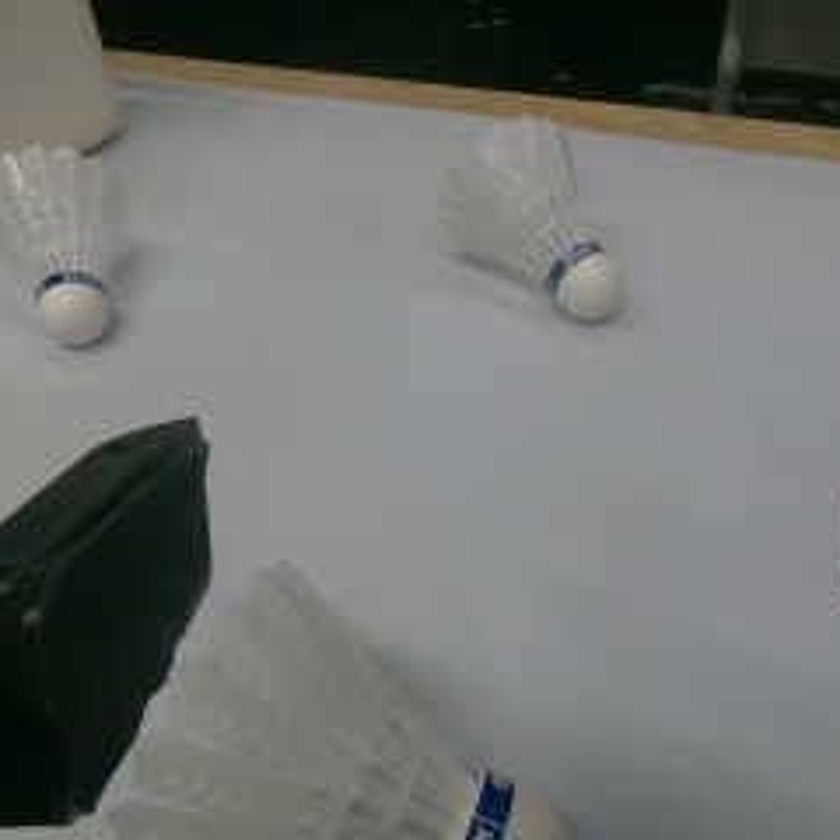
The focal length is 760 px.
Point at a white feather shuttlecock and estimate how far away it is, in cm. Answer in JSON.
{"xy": [509, 194], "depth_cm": 29.7}
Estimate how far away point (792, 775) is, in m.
0.173
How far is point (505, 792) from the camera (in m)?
0.141
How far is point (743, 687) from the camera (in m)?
0.189
